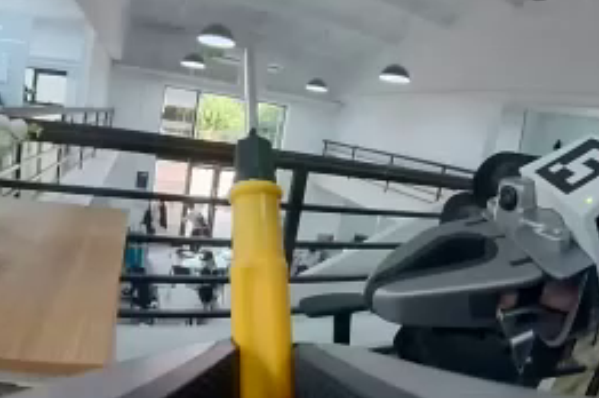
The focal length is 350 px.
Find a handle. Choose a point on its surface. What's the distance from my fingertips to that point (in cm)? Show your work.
Where the fingertips would meet: pixel (289, 337), depth: about 11.0 cm
Handle: pixel (261, 323), depth: about 10.9 cm
Forward = object depth - fingertip depth = 10.9 - 11.0 = -0.1 cm
Right of the fingertips: about -0.9 cm
Down from the fingertips: about -0.6 cm
Distance = sqrt(forward^2 + right^2 + down^2) = sqrt((-0.1)^2 + (-0.9)^2 + (-0.6)^2) = 1.1 cm
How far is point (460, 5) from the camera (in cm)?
455.0
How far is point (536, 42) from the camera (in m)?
3.938
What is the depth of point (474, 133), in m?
5.184
